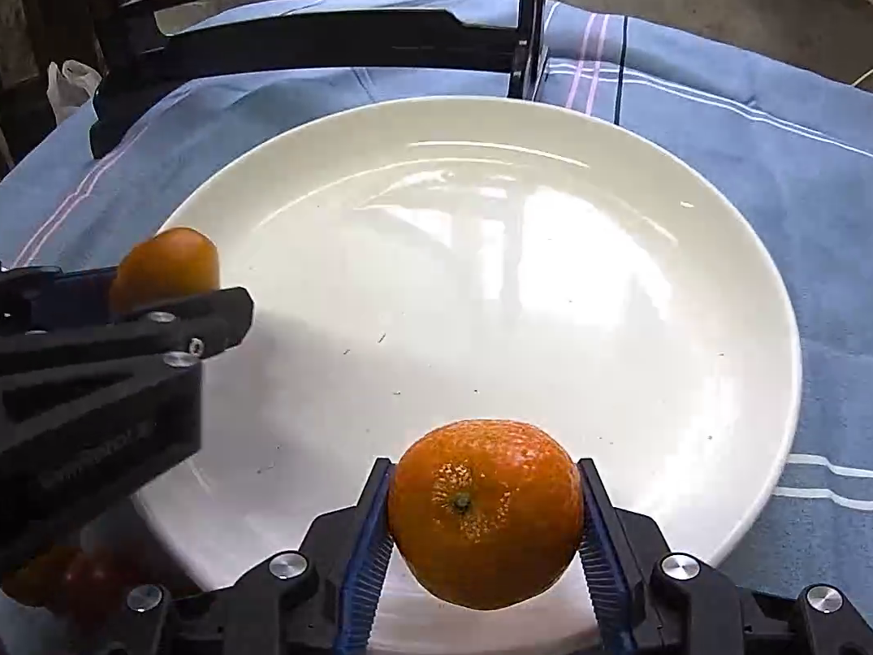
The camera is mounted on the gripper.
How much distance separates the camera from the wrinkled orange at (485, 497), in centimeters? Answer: 9.3 cm
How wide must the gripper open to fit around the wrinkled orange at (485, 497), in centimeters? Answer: 4.0 cm
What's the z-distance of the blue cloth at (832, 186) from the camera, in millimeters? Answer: 273 mm
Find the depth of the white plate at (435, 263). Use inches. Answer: 8.2 in
